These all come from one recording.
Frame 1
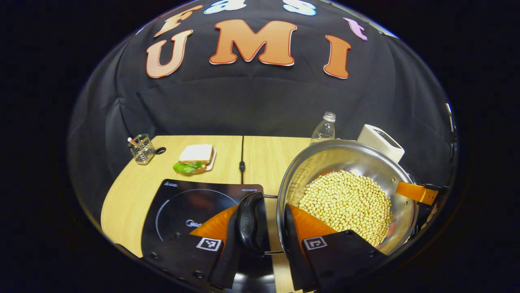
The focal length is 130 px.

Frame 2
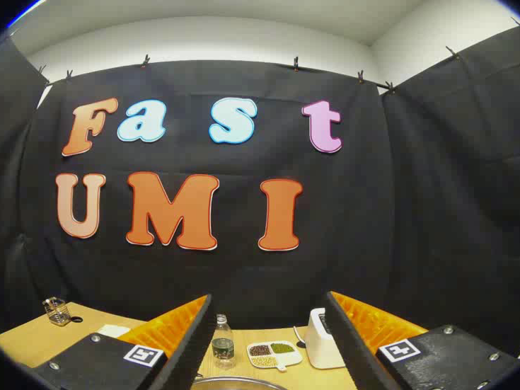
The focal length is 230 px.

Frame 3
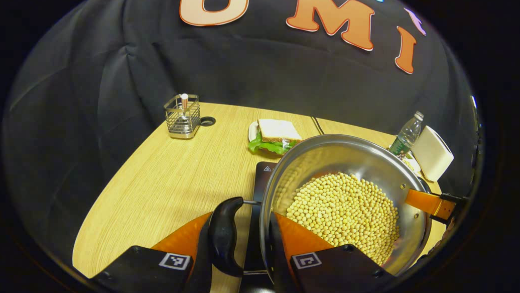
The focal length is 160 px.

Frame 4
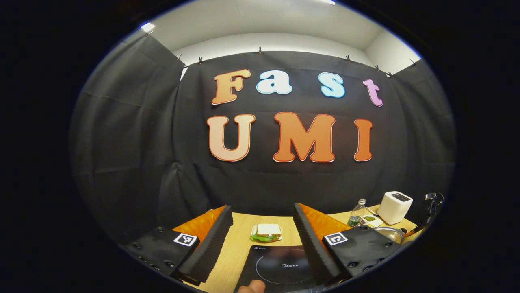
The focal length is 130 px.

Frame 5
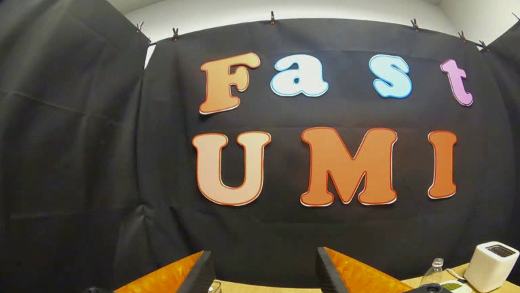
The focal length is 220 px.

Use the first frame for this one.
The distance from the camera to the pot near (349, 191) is 17.4 cm.
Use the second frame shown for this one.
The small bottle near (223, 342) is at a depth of 44.3 cm.
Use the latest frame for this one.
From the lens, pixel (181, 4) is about 157.9 cm away.
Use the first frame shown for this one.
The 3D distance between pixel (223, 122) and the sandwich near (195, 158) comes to 26.8 cm.
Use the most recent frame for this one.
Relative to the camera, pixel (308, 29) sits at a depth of 87.5 cm.
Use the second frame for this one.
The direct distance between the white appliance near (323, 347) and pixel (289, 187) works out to 65.1 cm.
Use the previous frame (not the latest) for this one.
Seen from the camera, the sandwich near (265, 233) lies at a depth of 44.4 cm.
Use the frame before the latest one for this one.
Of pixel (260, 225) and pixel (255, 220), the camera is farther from pixel (255, 220).
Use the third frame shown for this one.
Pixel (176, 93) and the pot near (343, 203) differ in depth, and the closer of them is the pot near (343, 203).
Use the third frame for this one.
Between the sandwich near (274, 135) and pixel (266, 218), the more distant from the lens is the sandwich near (274, 135).
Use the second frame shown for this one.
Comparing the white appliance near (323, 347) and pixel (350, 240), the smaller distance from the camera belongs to the white appliance near (323, 347).
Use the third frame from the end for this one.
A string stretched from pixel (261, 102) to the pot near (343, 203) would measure 51.9 cm.
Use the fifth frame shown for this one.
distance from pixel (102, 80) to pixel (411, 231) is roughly 136.4 cm
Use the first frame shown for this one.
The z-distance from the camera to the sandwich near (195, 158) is 37.1 cm.
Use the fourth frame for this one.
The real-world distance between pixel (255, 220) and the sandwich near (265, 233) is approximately 18.1 cm.
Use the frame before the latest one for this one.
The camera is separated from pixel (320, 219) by 9.2 cm.
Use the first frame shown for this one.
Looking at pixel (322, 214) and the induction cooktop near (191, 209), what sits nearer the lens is pixel (322, 214).
